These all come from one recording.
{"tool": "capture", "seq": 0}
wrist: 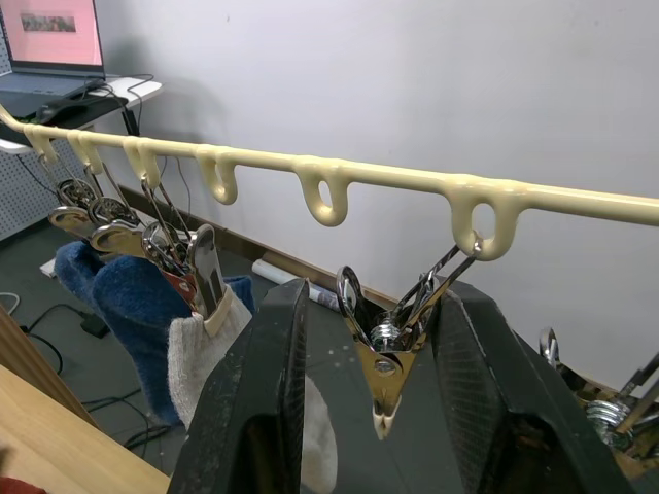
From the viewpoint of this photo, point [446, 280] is 4 inches away.
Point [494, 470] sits 3 inches from the camera.
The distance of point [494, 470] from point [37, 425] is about 15 inches.
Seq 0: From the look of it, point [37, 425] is 13 inches from the camera.
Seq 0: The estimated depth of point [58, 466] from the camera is 12 inches.
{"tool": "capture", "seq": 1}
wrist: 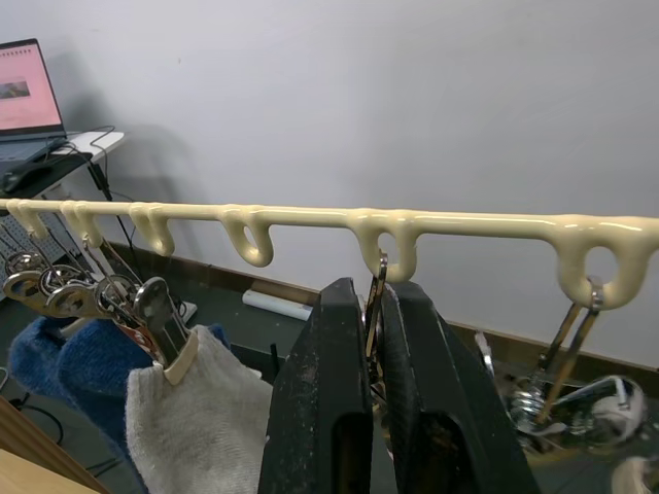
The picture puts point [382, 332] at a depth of 3 inches.
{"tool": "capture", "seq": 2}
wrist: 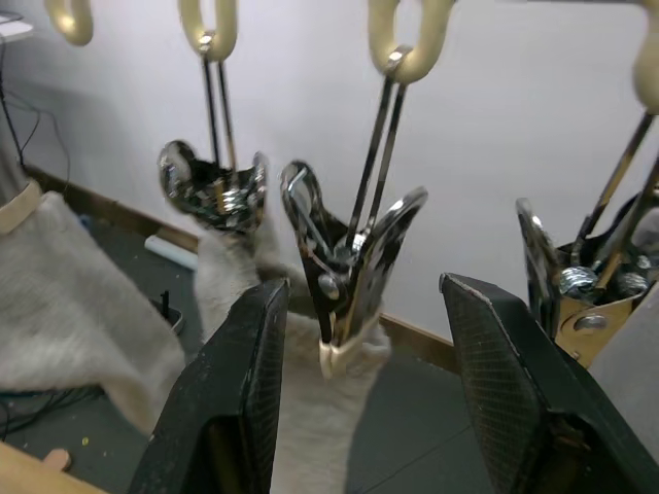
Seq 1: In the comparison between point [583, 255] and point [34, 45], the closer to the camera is point [583, 255].
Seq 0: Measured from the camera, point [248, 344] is 3 inches away.
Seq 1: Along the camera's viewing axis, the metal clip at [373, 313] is 4 inches out.
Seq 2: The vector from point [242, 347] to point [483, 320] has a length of 2 inches.
